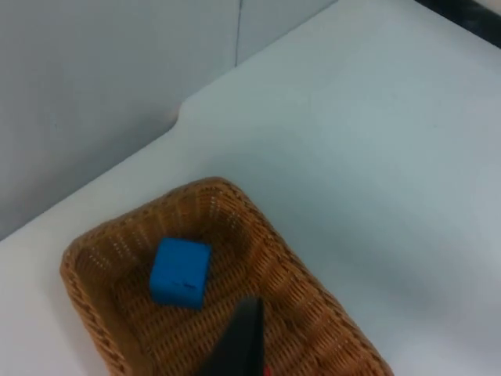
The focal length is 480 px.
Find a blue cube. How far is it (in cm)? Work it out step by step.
Pixel: (179, 272)
Endpoints: (174, 305), (185, 240)
Size in the image = √((185 − 174)² + (305 − 240)²) = 66 px
True size ≈ 6.7 cm
Distance = focal length × true size / size in the image = 480 × 6.7 / 66 = 48.7 cm
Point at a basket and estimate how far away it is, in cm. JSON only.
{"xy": [86, 254], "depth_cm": 46.4}
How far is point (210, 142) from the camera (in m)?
0.63
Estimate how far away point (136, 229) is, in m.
0.49
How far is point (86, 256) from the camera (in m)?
0.46
